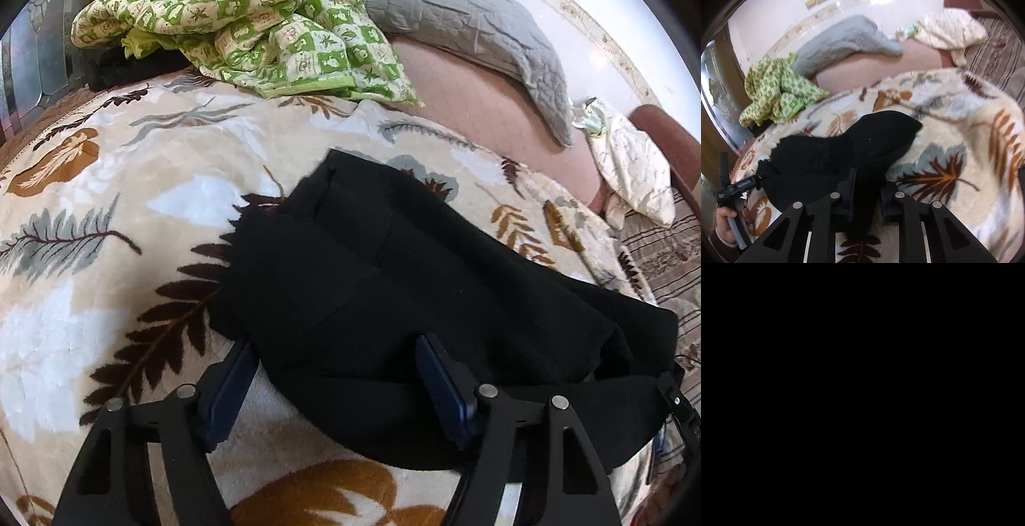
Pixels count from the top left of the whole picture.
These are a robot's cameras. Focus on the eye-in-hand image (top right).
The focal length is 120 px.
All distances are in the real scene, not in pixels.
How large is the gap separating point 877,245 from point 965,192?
5.19 inches

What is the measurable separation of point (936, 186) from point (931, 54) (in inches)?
21.54

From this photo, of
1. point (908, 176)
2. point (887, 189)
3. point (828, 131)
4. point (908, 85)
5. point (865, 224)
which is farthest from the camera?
point (908, 85)

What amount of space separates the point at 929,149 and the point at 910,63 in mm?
440

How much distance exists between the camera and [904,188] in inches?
6.28

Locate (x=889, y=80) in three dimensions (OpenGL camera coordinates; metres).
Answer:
(0.093, 0.238, -0.461)

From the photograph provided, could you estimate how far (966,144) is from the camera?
16.1 centimetres

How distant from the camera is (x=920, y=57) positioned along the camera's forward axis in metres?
0.42

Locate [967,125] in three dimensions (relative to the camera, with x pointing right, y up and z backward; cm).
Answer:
(17.5, 2.4, -16.3)

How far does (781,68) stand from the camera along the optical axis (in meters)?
0.49

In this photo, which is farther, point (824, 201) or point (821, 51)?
point (821, 51)

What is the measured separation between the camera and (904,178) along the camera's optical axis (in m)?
0.17

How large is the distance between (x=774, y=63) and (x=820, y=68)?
27.9 cm

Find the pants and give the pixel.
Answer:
[863, 145]

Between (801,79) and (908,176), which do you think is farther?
(801,79)

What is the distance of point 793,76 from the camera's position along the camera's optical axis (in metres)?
0.52

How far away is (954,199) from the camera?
117 mm

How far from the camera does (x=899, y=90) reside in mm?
373

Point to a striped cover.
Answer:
(994, 50)
